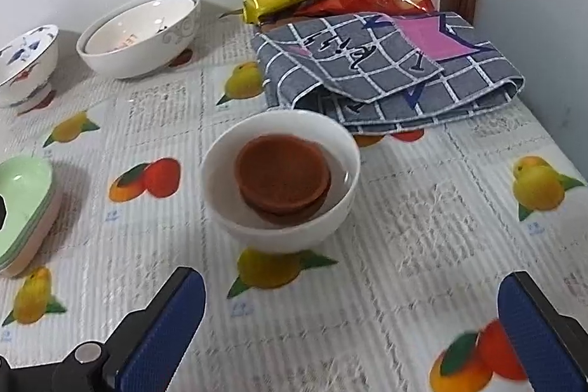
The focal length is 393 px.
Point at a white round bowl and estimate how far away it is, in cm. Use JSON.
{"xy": [280, 238], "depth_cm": 25.1}
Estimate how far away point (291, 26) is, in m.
0.455
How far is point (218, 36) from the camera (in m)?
0.544
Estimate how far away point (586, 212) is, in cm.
31.0
